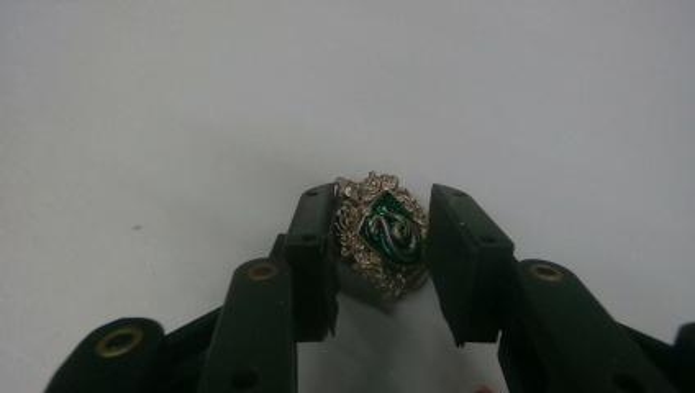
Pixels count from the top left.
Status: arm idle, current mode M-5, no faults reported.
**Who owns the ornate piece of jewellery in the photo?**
I can't tell from the photo who owns it.

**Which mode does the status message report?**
Mode M-5.

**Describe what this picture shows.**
Two dark gripper fingers are positioned on either side of an ornate metallic piece of jewellery with a green center and a snake-like design, on a plain pale surface.

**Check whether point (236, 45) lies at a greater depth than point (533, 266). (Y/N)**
Y

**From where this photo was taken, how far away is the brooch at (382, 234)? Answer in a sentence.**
The distance between the lens and the brooch at (382, 234) is 3.6 inches.

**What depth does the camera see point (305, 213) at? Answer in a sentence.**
Seen from the camera, point (305, 213) lies at a depth of 3.3 inches.

